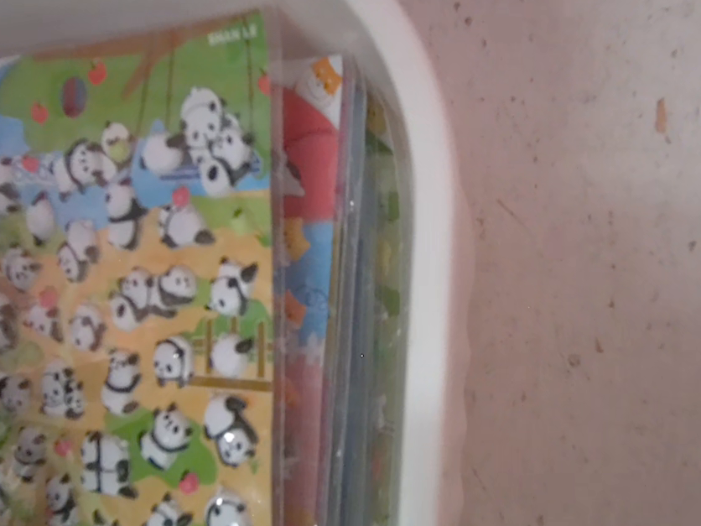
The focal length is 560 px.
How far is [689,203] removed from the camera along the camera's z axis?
0.120 meters

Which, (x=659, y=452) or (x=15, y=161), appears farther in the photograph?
(x=15, y=161)

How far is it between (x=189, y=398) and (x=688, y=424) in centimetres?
11.0

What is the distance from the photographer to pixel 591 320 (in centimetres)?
12.7

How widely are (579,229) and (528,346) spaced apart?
0.095ft

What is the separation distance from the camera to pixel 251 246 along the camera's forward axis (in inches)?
4.79

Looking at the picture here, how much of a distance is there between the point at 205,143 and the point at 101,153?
1.11 inches

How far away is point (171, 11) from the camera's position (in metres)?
0.131

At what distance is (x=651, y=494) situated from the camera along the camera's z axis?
117mm

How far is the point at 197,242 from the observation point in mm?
127

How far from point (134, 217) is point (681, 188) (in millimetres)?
124

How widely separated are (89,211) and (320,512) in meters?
0.083

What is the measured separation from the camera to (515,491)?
0.428 ft

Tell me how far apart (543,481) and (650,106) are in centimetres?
8.6

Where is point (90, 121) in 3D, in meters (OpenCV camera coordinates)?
(-0.058, -0.029, 0.140)

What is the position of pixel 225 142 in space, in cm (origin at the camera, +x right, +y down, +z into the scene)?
(-2.5, -2.3, 12.5)

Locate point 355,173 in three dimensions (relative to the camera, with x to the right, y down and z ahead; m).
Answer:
(0.002, -0.017, 0.123)

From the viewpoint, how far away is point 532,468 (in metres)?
0.129

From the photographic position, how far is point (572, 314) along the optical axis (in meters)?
0.129

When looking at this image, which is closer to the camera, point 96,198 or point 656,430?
point 656,430

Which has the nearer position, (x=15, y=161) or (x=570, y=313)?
(x=570, y=313)
